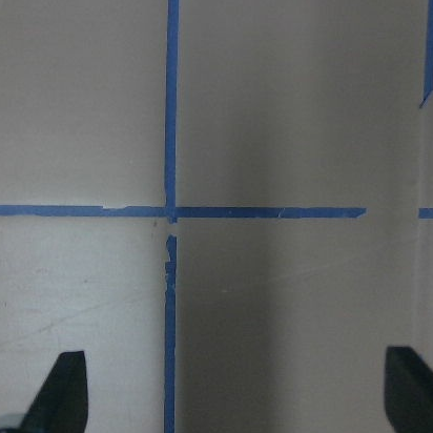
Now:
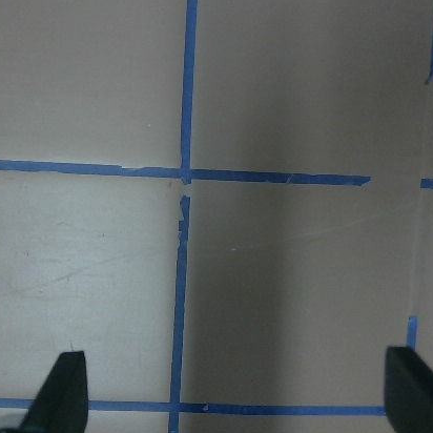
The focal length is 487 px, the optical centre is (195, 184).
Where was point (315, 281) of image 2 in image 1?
[313, 320]
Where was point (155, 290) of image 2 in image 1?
[142, 337]
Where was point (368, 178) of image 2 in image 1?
[363, 209]
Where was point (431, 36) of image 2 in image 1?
[423, 59]
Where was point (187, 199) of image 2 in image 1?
[174, 239]
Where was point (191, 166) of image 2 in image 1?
[177, 204]
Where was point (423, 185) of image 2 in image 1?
[421, 215]
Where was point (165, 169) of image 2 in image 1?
[149, 208]
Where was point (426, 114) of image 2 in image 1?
[421, 140]
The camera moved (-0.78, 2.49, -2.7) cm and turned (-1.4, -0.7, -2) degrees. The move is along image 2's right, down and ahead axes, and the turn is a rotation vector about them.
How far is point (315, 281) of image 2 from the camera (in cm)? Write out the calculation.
Same point in image 1: (313, 320)
Lens distortion: small
With the camera's turn undone = (313, 320) rotated by (1.4, 0.7, 2) degrees = (314, 312)
Parallax in y = 312 - 281 = 31 px
Pixels from centre = 312 - 184 = 128 px
Depth = (focal length × move down - pixels from centre × move ahead) / parallax = (487 × 2.49 - 128 × (-2.7)) / 31 = (1212.63 - (-345.6)) / 31 = 1558.23 / 31 = 50.3 cm
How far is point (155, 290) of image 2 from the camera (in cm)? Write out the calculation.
Same point in image 1: (142, 337)
Lens distortion: small
With the camera's turn undone = (142, 337) rotated by (1.4, 0.7, 2) degrees = (143, 322)
Parallax in y = 322 - 290 = 32 px
Pixels from centre = 322 - 184 = 138 px
Depth = (focal length × move down - pixels from centre × move ahead) / parallax = (487 × 2.49 - 138 × (-2.7)) / 32 = (1212.63 - (-372.6)) / 32 = 1585.23 / 32 = 49.5 cm
